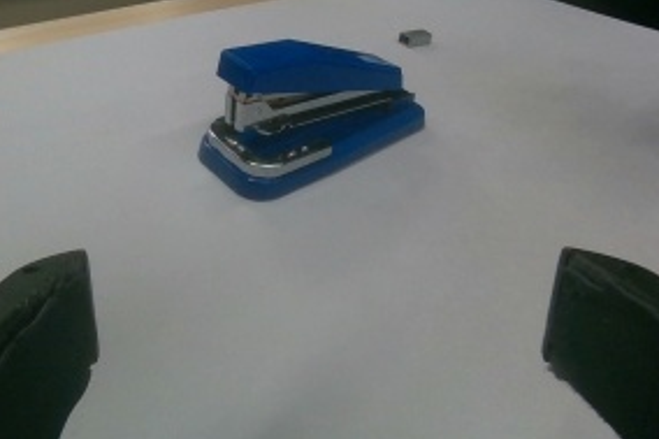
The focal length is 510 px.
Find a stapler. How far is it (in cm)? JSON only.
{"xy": [319, 103], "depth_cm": 25.8}
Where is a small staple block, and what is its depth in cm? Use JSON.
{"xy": [416, 38], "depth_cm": 39.4}
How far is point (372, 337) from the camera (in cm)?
18.7
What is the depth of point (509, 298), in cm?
20.7
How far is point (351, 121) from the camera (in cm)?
27.4
